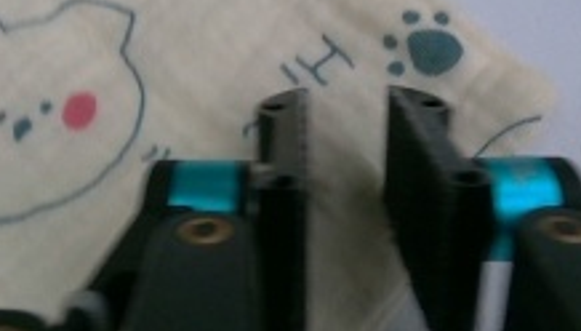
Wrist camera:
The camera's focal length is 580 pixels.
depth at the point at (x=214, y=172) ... 7.9 cm
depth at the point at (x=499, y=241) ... 7.2 cm
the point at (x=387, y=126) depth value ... 9.2 cm
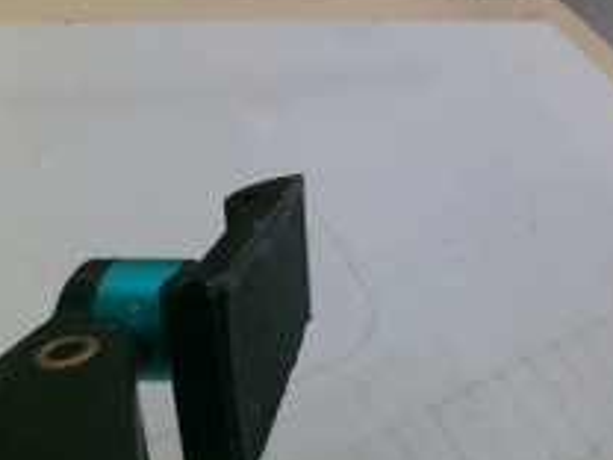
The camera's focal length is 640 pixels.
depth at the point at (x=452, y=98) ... 41.2 cm
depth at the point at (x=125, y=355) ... 7.1 cm
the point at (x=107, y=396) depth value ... 6.5 cm
